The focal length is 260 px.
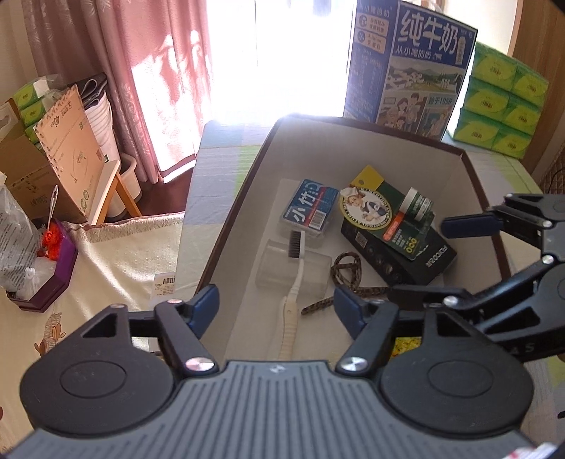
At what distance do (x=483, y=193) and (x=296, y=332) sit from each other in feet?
0.829

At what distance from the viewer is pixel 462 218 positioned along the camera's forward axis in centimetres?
18.4

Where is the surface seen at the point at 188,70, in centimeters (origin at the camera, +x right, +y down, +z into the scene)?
(-45.1, -77.6, 110.8)

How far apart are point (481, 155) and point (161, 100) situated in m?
1.420

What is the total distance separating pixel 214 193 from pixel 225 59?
3.701ft

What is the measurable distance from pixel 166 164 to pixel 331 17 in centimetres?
139.7

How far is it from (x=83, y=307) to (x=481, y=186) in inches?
32.79

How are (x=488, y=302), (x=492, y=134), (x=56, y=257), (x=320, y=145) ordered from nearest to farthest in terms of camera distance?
(x=488, y=302), (x=320, y=145), (x=492, y=134), (x=56, y=257)

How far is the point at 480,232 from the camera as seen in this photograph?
0.567ft

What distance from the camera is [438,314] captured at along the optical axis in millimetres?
81

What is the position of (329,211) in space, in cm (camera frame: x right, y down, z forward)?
(6.2, -1.6, 31.3)

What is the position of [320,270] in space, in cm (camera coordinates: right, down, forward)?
(4.6, 4.9, 27.5)

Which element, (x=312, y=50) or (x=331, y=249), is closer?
(x=331, y=249)

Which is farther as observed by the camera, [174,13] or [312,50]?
[312,50]

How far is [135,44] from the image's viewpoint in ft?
2.990

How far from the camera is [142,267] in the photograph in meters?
0.611

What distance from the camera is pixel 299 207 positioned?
31.5 centimetres

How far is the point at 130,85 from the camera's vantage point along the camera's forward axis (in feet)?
3.410

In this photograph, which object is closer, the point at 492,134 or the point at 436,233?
the point at 436,233

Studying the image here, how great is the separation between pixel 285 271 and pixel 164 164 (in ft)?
4.743

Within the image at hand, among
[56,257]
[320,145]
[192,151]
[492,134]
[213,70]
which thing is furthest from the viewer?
[192,151]

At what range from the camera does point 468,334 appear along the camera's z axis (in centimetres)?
6.6

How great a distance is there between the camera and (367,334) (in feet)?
0.241
